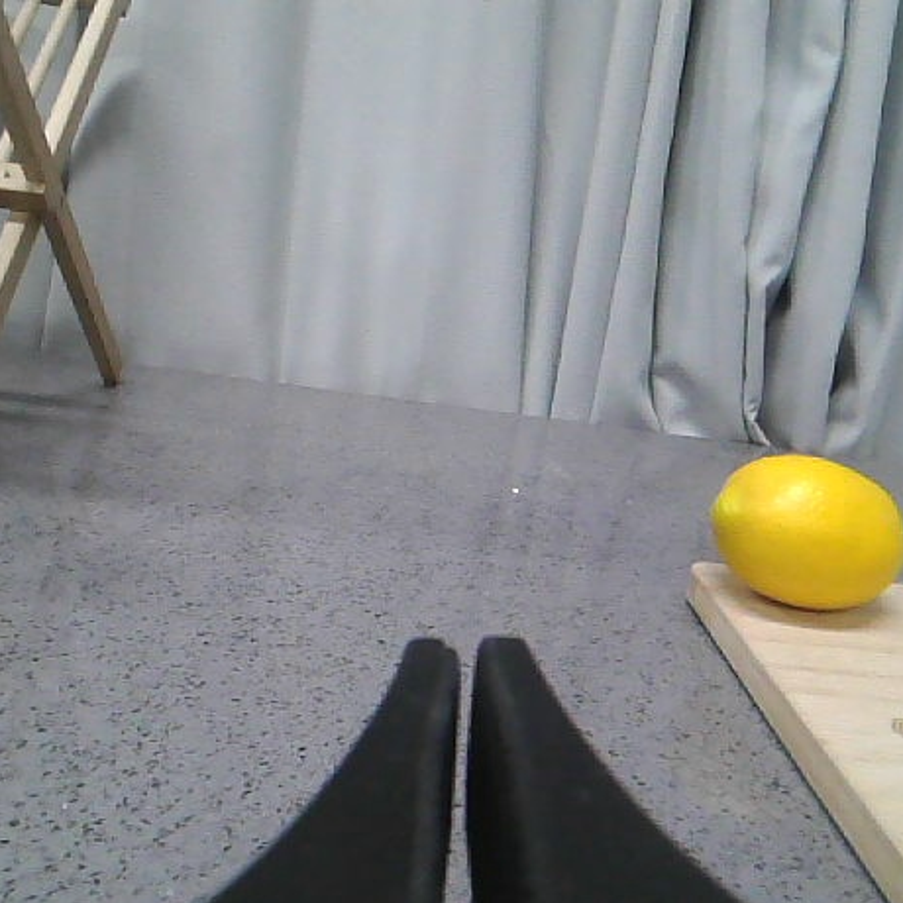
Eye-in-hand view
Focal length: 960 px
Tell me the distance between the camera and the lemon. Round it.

approx. 39 cm

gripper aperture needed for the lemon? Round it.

approx. 8 cm

